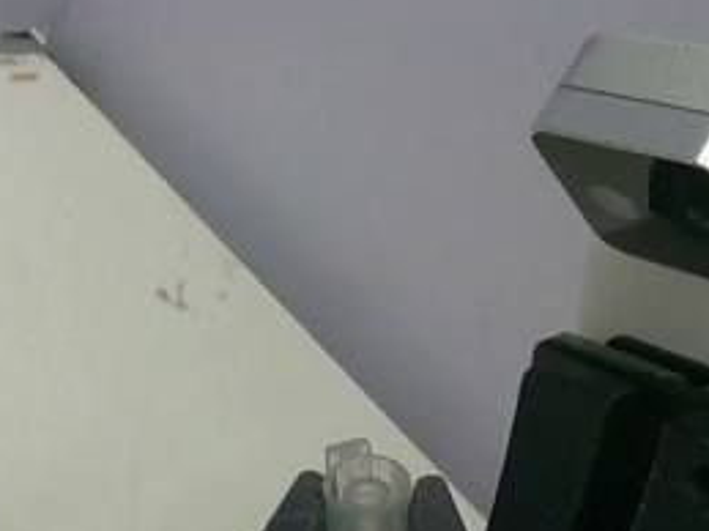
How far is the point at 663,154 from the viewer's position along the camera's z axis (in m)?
0.166

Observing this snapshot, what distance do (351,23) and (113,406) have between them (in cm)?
35.1

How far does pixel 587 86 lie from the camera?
0.183 metres

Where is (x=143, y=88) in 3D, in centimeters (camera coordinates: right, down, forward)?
(-17.6, -14.7, 93.6)

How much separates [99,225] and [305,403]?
7.61 inches

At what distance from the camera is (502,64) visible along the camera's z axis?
775 millimetres

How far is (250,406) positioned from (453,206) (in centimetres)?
21.7

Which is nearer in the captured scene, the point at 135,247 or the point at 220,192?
the point at 135,247

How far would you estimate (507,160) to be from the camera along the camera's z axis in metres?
0.782

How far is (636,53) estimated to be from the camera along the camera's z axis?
0.182m

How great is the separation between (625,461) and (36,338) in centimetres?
52.8

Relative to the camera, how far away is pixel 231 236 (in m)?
0.909

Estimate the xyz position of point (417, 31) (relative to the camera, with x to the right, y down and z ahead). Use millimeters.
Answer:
(48, -170, 803)

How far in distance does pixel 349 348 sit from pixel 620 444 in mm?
687

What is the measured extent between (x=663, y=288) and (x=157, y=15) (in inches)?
30.76

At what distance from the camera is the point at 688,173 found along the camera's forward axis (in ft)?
0.541

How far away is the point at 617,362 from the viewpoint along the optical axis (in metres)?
0.195

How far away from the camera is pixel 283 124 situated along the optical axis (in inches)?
34.31

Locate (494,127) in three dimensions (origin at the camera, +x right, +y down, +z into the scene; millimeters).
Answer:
(102, -99, 784)
